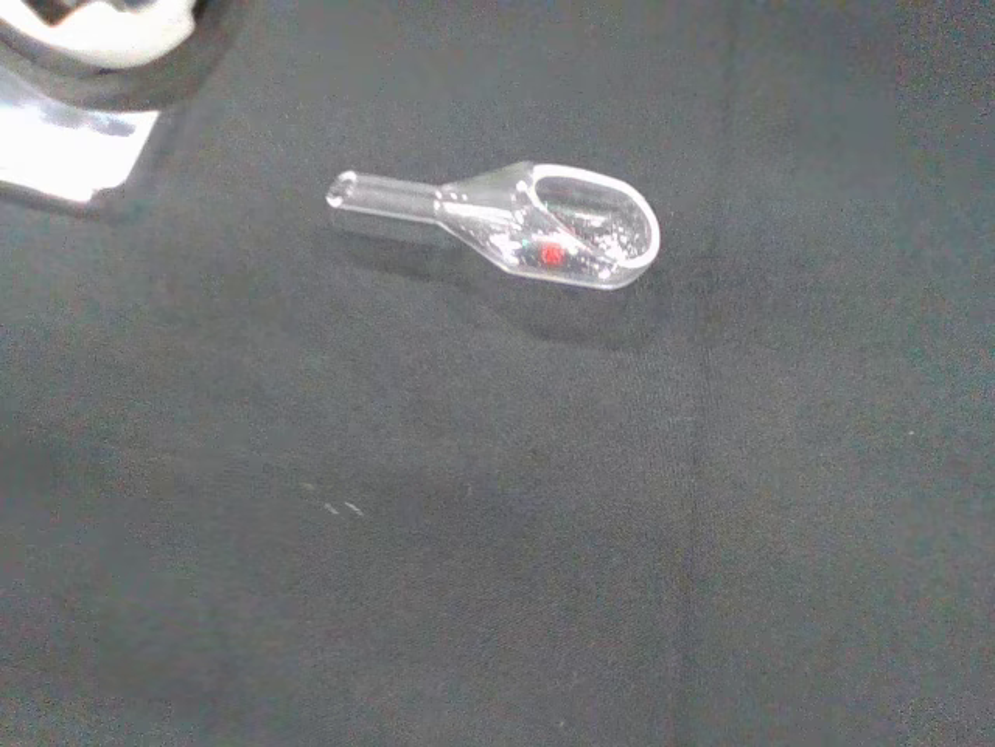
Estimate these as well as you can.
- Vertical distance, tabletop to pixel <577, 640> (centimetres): 0.0
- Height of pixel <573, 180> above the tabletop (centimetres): 2.1
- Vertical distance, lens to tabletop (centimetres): 25.8
